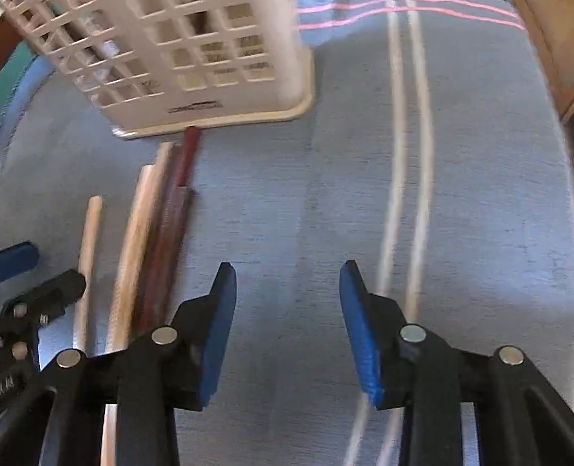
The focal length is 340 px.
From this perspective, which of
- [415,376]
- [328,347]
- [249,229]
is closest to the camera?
[415,376]

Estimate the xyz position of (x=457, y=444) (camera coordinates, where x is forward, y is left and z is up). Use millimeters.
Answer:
(48, -31, -41)

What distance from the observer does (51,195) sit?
7.66 inches

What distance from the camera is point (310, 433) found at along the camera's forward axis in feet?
0.415

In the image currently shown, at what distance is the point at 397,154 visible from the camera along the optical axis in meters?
0.157

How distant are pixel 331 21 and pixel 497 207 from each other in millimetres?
163

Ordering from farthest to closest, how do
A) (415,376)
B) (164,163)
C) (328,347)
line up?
1. (164,163)
2. (328,347)
3. (415,376)

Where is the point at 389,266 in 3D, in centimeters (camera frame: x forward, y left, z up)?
(14.4, -4.5, -1.6)

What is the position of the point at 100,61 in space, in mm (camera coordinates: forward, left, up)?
(137, 97, 85)

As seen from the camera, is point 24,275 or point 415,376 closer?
point 415,376

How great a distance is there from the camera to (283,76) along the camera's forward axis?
0.505ft

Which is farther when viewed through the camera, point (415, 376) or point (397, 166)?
point (397, 166)

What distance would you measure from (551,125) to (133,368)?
0.211 metres

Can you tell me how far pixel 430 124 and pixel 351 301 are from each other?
10.7 cm

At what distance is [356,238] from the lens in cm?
15.2

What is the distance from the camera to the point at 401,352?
7.8 cm

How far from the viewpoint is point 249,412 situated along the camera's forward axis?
13.5cm

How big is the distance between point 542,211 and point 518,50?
0.365 feet

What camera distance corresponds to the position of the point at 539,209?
0.420 feet

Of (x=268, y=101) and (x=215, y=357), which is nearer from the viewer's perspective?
(x=215, y=357)

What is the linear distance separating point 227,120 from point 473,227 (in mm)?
144

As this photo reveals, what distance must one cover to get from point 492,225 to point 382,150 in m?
0.066

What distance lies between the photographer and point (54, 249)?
0.596 feet
